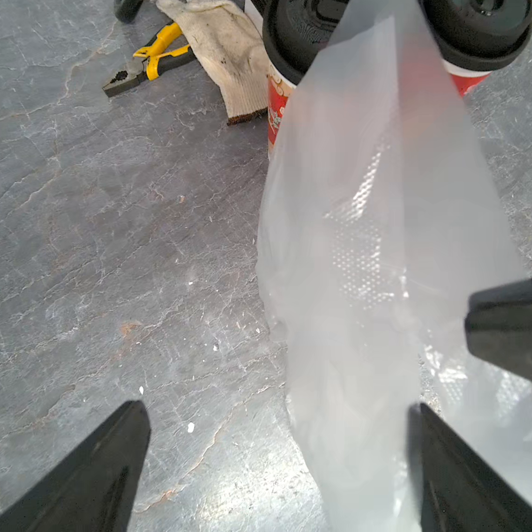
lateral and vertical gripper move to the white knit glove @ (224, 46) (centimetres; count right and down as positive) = -5.8, -11.9
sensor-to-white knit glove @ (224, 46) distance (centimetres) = 37.9
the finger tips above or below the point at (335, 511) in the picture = above
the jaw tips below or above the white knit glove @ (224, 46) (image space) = below
